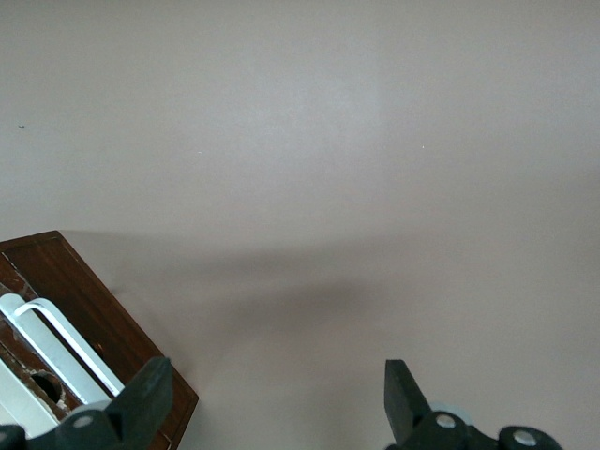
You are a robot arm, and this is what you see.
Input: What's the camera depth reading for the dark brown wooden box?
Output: 496 millimeters, roughly.
